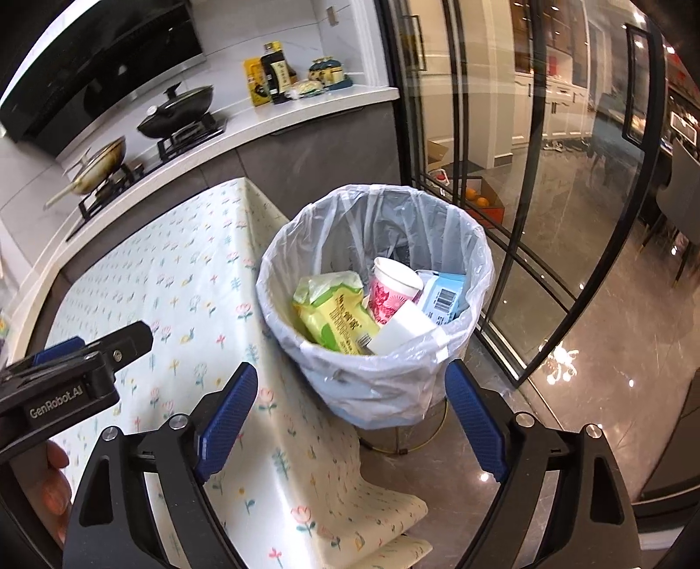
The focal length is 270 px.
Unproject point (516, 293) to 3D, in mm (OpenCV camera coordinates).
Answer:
(490, -4, 704)

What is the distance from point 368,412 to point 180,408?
0.184 meters

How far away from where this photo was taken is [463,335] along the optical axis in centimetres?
19.1

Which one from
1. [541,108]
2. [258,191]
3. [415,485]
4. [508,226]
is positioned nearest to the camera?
[541,108]

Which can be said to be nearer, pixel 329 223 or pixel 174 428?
pixel 174 428

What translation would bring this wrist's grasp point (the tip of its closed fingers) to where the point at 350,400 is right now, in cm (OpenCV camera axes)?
(-0.2, 6.7, 12.4)

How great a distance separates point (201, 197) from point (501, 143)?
27.54 inches

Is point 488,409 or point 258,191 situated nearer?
point 488,409

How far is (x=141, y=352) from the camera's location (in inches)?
4.42

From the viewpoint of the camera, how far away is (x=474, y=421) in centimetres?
7.8

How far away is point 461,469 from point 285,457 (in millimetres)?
803

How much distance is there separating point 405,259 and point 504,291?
0.515m

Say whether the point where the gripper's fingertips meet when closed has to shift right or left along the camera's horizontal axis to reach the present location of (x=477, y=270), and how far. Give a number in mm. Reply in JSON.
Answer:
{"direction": "right", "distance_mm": 117}

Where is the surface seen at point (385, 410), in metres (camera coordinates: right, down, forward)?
(0.033, 0.113, 0.248)

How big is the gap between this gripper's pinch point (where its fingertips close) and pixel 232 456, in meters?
0.133

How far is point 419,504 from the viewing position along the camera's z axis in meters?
0.385

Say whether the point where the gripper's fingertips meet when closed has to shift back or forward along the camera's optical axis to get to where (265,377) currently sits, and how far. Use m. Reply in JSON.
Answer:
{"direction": "forward", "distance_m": 0.082}

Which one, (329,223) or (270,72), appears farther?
(270,72)

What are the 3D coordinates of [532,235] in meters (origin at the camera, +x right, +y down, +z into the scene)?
(0.452, -0.147, 0.559)

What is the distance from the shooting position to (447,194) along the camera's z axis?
0.814 metres

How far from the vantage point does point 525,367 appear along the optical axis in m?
0.768

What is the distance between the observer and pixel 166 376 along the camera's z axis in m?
0.221

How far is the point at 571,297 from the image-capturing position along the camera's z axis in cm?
50.2

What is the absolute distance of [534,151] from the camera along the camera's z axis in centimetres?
42.3

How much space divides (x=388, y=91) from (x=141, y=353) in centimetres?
89.3

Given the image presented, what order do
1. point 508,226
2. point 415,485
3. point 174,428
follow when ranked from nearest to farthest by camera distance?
point 174,428 < point 508,226 < point 415,485

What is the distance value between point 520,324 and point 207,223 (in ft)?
2.869
